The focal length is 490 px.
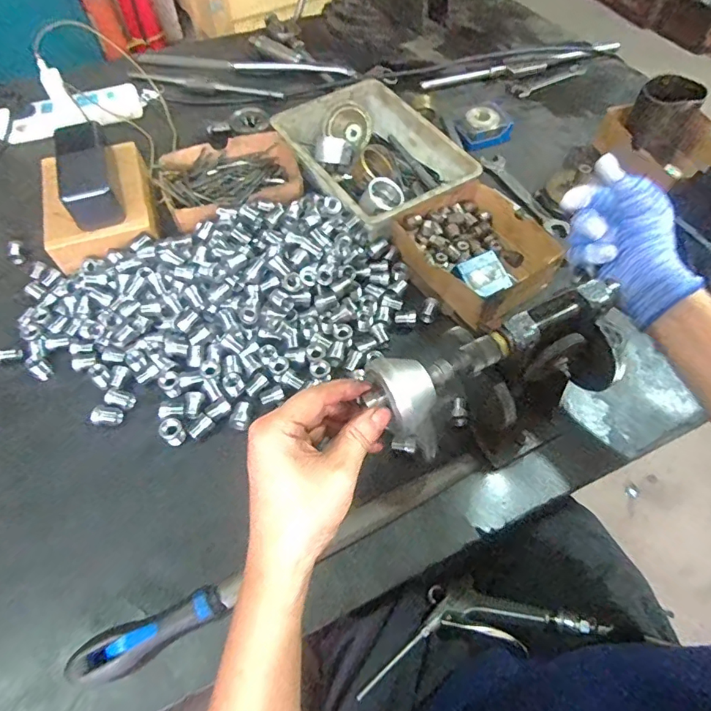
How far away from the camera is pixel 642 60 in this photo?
7.303 feet

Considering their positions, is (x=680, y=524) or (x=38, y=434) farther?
(x=680, y=524)

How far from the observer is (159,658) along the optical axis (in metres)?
0.38

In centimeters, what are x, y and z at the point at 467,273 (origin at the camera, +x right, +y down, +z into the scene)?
(12.7, -9.3, 55.2)

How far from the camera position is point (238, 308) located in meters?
0.53

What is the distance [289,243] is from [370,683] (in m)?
0.46

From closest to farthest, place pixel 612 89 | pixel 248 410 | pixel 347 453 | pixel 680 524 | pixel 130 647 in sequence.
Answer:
pixel 347 453 < pixel 130 647 < pixel 248 410 < pixel 612 89 < pixel 680 524

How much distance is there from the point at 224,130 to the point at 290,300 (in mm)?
350

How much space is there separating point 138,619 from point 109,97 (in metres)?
0.75

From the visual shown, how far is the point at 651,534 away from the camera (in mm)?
1007

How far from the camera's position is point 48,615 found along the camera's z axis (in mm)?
399

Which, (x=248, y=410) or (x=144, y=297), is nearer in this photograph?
(x=248, y=410)

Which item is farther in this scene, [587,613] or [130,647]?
[587,613]

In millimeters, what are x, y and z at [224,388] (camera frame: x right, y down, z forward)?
(-133, 33, 494)

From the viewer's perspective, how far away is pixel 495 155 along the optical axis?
71.5 cm

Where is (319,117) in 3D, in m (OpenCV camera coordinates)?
(-0.051, -0.334, 0.683)

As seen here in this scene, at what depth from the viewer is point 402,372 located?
1.013 feet

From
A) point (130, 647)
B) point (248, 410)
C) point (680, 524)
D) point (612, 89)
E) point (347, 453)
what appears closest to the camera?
point (347, 453)

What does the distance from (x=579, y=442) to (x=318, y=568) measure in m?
0.27

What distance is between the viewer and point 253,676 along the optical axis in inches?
9.77

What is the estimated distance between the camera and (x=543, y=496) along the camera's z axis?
44.5cm

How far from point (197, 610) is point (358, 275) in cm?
37.6

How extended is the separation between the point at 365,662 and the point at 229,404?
0.29 metres
